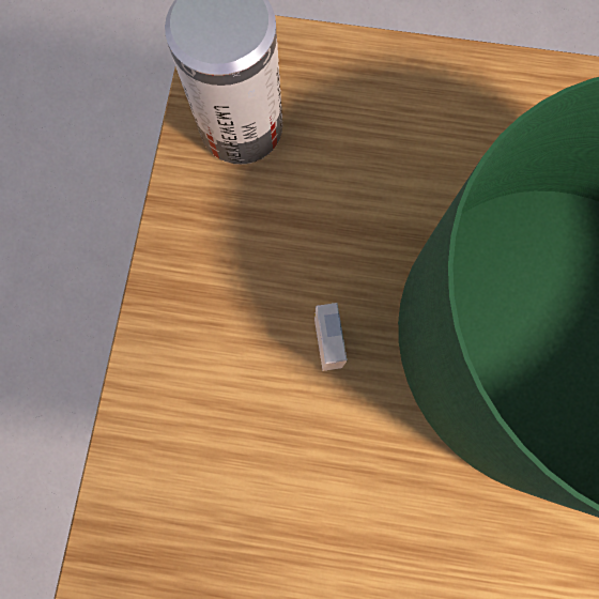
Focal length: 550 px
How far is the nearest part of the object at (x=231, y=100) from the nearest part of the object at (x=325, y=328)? 5.2 inches.
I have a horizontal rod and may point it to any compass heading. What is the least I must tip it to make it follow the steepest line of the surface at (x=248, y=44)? 0 deg.
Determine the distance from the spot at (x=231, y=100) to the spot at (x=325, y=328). 6.1 inches.
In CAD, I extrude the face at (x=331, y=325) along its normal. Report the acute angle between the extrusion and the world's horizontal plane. 90 deg.
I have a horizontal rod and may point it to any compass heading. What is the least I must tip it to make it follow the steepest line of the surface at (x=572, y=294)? 0 deg.
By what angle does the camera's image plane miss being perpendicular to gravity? 13 deg.
